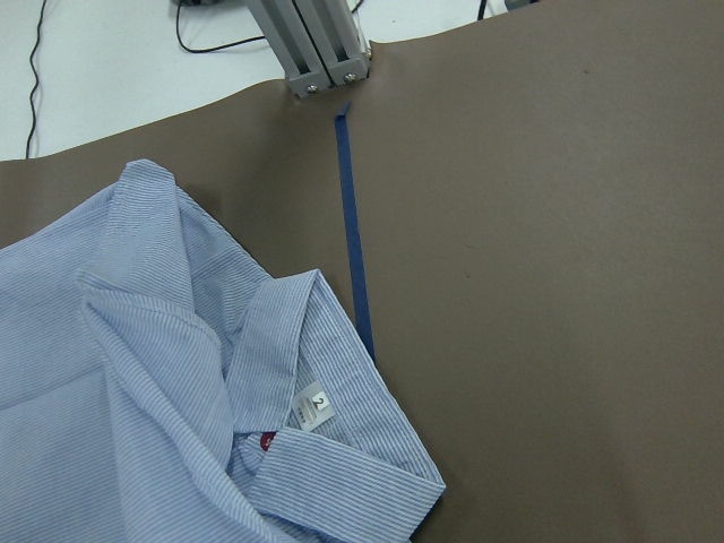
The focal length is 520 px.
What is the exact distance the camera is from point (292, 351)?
13.73 inches

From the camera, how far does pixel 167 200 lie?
0.422 metres

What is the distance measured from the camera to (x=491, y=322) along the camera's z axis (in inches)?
12.81

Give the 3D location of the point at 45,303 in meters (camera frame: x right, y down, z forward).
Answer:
(-0.258, 0.028, 0.425)

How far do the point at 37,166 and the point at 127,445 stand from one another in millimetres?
338

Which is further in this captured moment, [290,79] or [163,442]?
[290,79]

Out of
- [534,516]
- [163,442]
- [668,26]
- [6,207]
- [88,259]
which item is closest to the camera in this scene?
[534,516]

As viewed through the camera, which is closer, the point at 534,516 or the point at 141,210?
the point at 534,516

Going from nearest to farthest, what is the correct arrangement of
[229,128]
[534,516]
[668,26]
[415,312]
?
[534,516]
[415,312]
[668,26]
[229,128]

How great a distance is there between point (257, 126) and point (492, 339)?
10.52 inches

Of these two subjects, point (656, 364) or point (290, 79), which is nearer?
point (656, 364)

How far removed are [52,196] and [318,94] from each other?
268 mm

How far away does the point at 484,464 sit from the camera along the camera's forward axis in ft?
0.965

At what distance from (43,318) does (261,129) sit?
0.774 feet

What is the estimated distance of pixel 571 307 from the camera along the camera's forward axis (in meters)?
0.315

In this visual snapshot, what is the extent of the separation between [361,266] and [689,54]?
0.269 meters

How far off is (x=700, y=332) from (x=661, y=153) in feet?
0.392

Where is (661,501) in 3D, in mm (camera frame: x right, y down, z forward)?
(151, 118, 264)

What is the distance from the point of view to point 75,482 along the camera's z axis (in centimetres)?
36.2

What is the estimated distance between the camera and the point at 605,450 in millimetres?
280

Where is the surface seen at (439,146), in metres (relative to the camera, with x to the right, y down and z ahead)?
(0.056, -0.091, 0.386)

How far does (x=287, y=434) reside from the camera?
1.069 ft

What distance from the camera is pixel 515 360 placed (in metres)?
0.312
